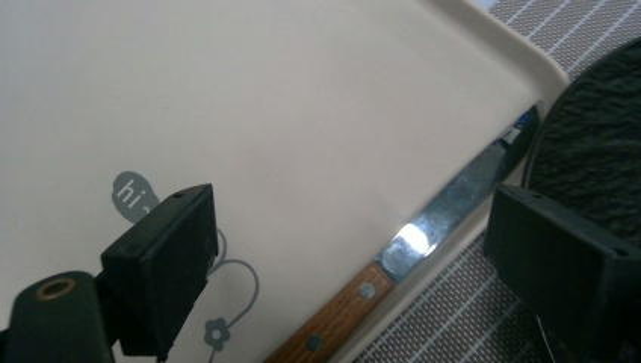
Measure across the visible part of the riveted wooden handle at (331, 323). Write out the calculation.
Physical span: about 1.4 cm
Opposite edges: (319, 310), (345, 337)
Apparent span = sqrt((345 - 319)^2 + (337 - 310)^2) = 37 px
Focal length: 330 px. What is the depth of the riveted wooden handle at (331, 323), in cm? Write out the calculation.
Distance from the camera = focal length * physical span / apparent span = 330 * 1.4 / 37 = 12.5 cm
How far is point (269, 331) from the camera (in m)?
0.135
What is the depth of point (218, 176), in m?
0.157
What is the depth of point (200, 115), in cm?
16.7
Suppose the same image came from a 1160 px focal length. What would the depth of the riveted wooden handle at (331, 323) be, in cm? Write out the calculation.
Distance from the camera = focal length * physical span / apparent span = 1160 * 1.4 / 37 = 43.9 cm
